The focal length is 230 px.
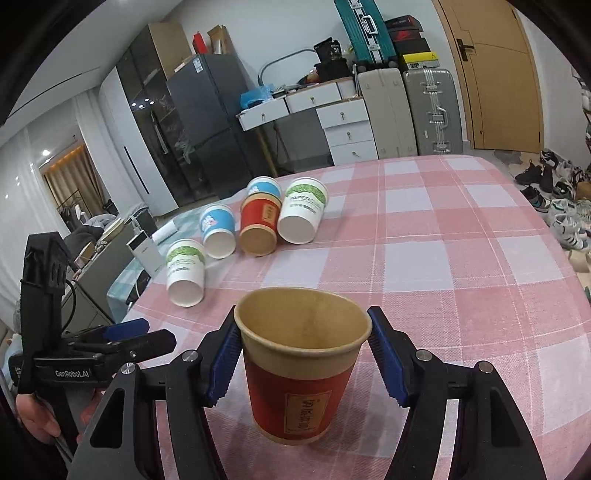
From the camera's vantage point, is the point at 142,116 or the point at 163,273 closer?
the point at 163,273

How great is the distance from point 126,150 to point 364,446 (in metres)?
3.35

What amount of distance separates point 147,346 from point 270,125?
2.28 m

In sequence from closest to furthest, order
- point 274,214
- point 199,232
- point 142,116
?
1. point 274,214
2. point 199,232
3. point 142,116

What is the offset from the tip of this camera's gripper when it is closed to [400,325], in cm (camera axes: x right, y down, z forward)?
(8.2, 2.5, 4.9)

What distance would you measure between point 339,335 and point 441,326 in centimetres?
10.5

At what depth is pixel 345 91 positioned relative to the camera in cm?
126.4

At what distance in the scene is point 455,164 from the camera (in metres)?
0.38

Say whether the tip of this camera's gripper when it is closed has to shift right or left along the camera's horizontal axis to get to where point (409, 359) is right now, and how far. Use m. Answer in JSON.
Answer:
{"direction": "right", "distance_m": 0.038}

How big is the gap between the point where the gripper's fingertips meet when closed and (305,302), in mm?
9

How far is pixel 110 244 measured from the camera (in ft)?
2.64

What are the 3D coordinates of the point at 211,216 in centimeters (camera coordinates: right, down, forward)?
(-16.3, -6.7, 36.5)

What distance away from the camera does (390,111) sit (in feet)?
4.05

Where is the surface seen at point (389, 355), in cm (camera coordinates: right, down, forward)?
(3.3, 4.0, 8.0)

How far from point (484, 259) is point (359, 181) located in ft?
0.98

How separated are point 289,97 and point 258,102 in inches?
11.81

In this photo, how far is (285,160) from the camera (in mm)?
2147

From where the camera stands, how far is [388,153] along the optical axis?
4.783 ft

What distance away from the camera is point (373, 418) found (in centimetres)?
12.5

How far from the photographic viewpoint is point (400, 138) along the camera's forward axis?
1346 mm

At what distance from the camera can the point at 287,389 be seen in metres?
0.08

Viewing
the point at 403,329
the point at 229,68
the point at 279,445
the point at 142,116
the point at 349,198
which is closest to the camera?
the point at 279,445

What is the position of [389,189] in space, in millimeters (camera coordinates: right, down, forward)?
(149, -116, 371)

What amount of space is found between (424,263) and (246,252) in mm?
241

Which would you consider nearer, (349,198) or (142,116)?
(349,198)

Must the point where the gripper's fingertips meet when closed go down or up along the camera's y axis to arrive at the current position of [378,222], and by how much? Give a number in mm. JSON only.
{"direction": "up", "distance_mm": 83}
